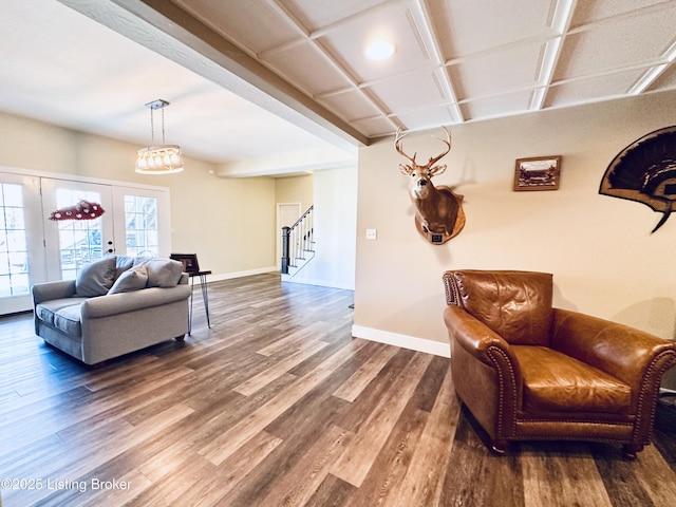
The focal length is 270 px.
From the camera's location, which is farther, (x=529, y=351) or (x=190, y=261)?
(x=190, y=261)

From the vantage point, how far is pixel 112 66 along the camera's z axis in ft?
8.28

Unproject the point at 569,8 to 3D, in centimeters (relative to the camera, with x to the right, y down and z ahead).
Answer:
(112, -119, 133)

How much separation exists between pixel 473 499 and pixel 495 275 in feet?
5.09

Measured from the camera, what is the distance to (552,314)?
7.14 ft

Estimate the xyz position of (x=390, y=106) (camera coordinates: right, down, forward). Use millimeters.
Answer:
(463, -1306, 2430)

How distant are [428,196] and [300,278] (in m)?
4.83

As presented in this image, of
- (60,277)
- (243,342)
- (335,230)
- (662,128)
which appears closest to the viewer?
(662,128)

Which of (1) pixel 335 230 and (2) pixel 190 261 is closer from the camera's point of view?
(2) pixel 190 261

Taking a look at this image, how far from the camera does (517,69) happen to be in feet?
6.04

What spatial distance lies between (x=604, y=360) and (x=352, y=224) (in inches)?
183

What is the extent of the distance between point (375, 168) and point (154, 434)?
3.03m

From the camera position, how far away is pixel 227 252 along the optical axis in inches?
273

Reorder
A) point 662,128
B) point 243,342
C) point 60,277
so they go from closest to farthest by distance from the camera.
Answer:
1. point 662,128
2. point 243,342
3. point 60,277

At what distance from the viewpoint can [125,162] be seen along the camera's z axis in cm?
491

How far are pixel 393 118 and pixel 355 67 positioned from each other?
3.01ft

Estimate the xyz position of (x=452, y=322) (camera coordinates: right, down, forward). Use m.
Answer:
(0.82, 0.49, 1.96)

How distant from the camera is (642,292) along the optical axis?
2203 millimetres

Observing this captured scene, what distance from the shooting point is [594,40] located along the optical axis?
1.56 metres

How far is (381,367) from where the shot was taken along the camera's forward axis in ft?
8.74

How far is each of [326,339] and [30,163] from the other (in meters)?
4.90

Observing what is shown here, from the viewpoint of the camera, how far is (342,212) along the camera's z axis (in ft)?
19.9

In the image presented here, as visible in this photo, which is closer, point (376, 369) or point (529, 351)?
point (529, 351)
